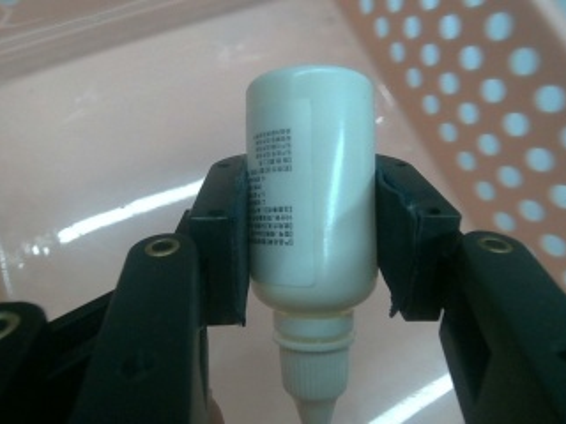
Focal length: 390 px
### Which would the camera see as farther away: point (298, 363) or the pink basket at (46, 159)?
the pink basket at (46, 159)

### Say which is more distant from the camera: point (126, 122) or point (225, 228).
point (126, 122)

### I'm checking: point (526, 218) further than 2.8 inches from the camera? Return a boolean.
true

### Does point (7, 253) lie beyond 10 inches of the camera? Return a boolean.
false

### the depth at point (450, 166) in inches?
6.9 inches

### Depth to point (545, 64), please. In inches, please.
4.6 inches

